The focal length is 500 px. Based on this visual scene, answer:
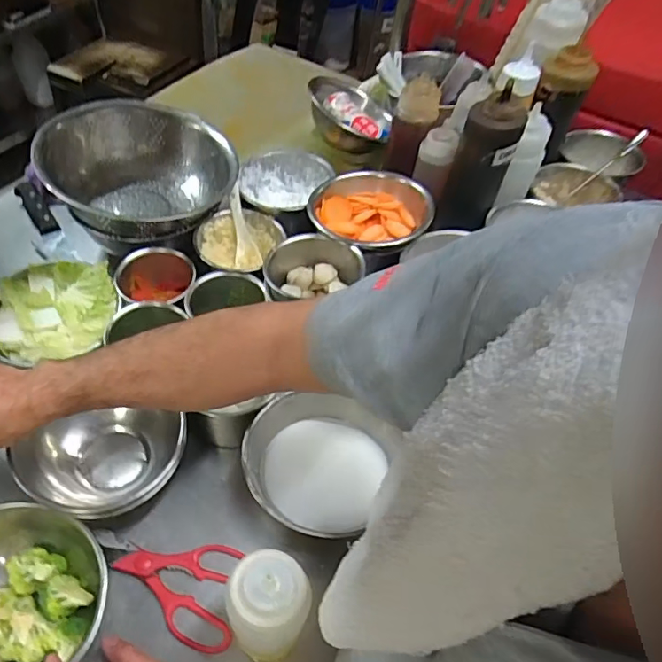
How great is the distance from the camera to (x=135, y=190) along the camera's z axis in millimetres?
769

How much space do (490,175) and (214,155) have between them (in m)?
0.371

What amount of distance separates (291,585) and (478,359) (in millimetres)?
199

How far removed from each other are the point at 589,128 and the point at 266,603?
88.2 centimetres

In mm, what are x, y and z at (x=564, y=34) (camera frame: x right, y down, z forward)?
(299, -378, 815)

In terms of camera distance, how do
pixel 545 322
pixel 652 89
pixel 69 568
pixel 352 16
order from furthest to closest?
1. pixel 352 16
2. pixel 652 89
3. pixel 69 568
4. pixel 545 322

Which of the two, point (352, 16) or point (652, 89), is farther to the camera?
point (352, 16)

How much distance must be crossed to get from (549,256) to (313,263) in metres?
0.434

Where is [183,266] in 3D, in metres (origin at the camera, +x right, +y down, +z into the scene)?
(-0.200, -0.080, 0.674)

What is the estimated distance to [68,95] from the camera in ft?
6.360

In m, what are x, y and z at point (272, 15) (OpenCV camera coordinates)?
(-0.253, -1.167, 2.183)

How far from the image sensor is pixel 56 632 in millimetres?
363

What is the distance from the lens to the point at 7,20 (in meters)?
1.957

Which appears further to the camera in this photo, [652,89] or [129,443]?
[652,89]

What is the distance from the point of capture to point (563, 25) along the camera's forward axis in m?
0.808

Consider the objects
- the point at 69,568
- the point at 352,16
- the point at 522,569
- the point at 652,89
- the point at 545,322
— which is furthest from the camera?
the point at 352,16

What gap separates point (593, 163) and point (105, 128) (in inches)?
28.78

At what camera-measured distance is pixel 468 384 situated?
0.255 meters

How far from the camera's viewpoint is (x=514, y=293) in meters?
0.263

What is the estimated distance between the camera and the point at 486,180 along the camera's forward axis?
2.347 ft

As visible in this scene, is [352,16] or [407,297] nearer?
[407,297]

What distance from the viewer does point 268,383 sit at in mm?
402

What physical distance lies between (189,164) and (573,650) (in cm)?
77.0
